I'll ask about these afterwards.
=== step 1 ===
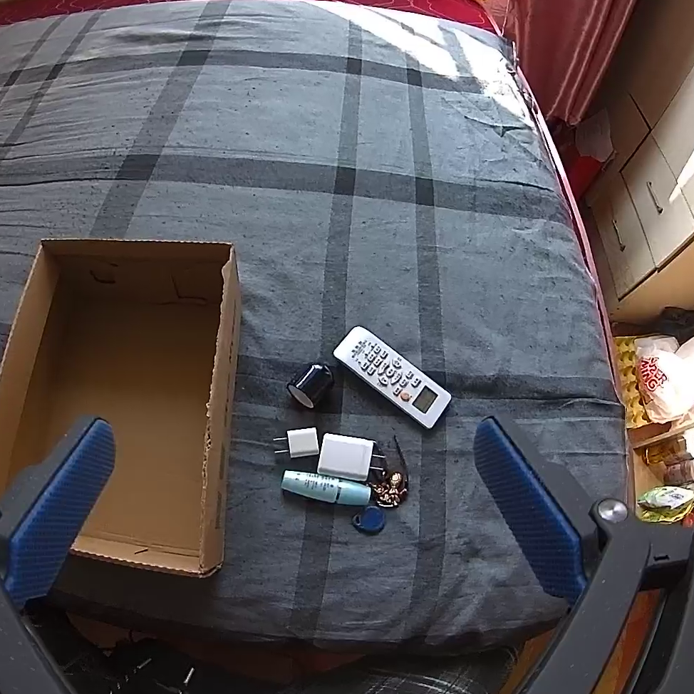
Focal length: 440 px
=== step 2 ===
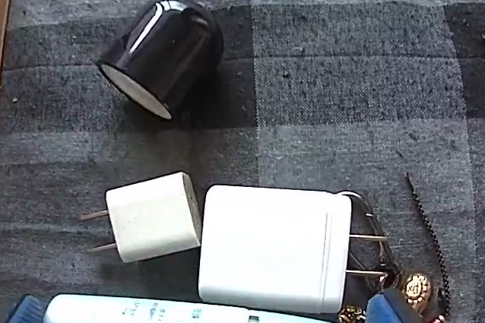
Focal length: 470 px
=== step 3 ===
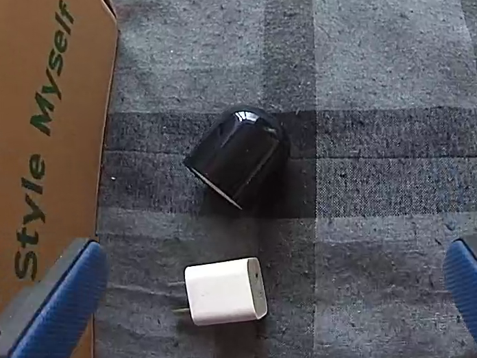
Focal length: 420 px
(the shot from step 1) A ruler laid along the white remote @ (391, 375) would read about 5 in.
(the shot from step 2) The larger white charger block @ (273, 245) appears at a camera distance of 6 in.
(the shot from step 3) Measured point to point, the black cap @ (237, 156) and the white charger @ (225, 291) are 2 in apart.
